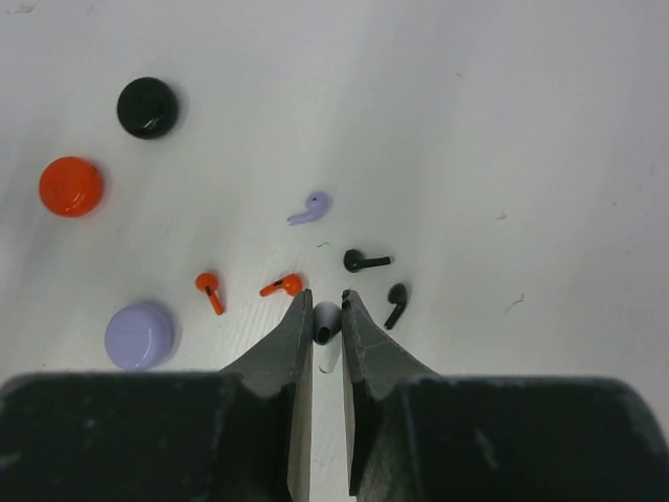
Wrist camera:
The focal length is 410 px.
how far apart the lilac earbud at (310, 207) and pixel (89, 215)
[A] 19 cm [B] 27 cm [C] 13 cm
-> [A]
Is the red disc at (71, 186) less than 10 cm away from where the picture was taken?
[A] Yes [B] No
-> [B]
Report the depth value at the lilac disc at (139, 335).
[A] 29 cm [B] 16 cm
-> [A]
